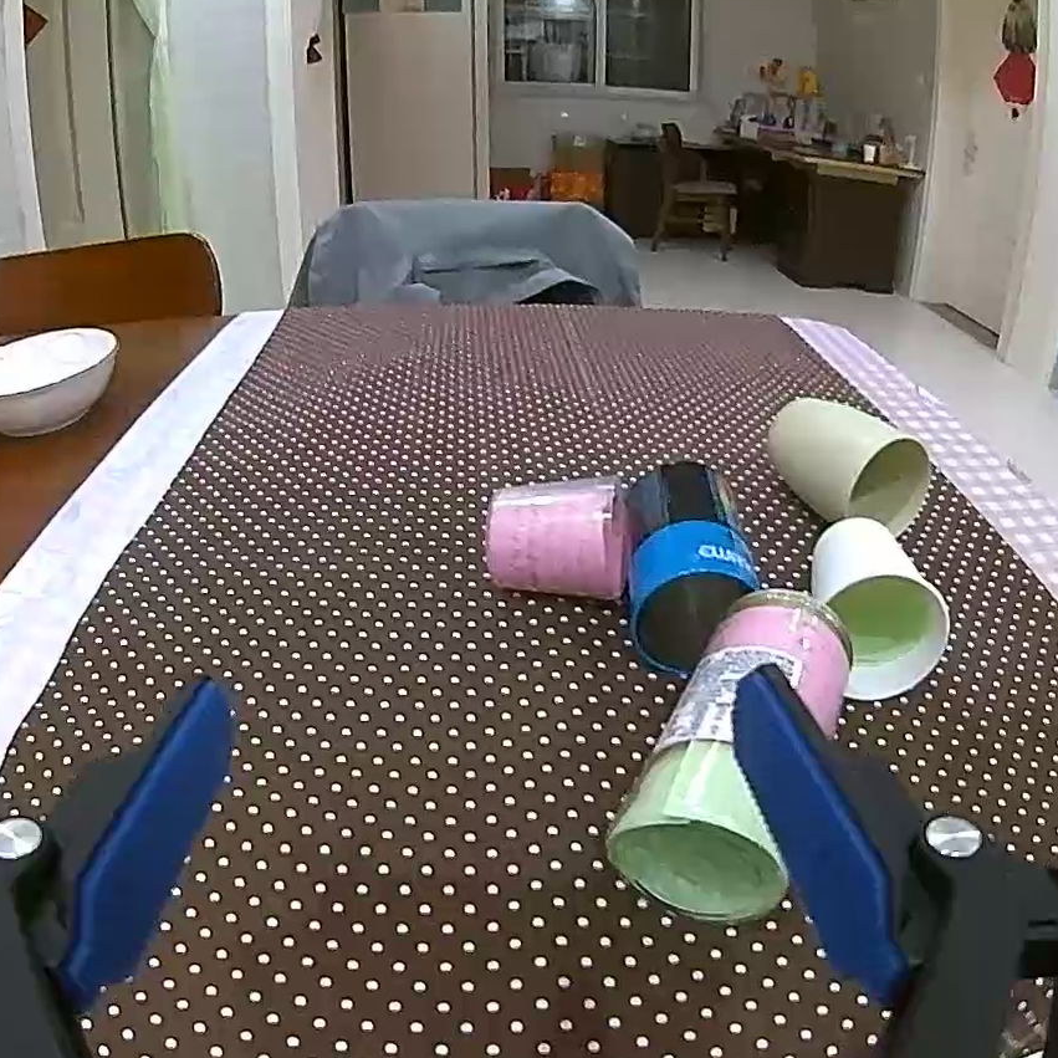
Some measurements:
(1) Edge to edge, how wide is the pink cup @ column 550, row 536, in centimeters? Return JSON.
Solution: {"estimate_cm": 7.1}
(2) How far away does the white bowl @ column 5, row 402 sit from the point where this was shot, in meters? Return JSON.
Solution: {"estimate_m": 0.569}
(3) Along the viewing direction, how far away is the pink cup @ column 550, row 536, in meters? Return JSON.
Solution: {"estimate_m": 0.389}
